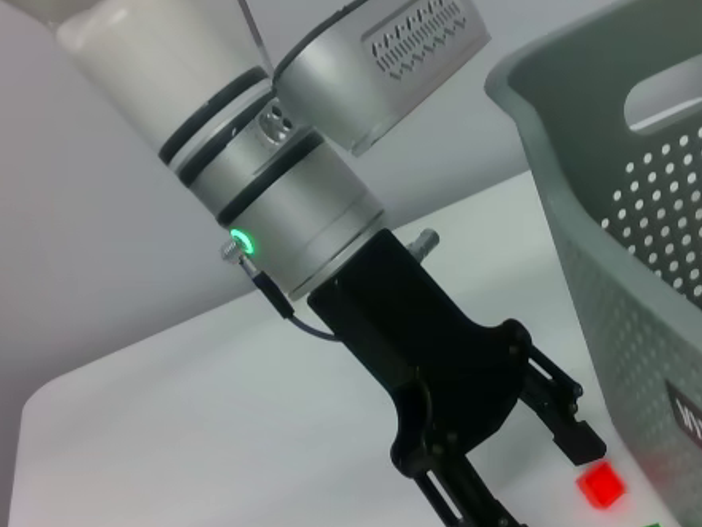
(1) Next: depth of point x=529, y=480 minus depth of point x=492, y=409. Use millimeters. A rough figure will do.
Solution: 73 mm
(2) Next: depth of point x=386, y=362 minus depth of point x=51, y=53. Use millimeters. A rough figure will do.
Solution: -289 mm
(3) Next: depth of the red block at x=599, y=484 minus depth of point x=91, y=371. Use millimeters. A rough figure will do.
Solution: -299 mm
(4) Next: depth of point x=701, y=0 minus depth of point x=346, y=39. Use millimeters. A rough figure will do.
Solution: 81 mm
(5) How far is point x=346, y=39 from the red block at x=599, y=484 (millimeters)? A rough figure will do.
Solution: 235 mm
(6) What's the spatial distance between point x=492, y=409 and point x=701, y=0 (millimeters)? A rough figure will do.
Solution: 208 mm
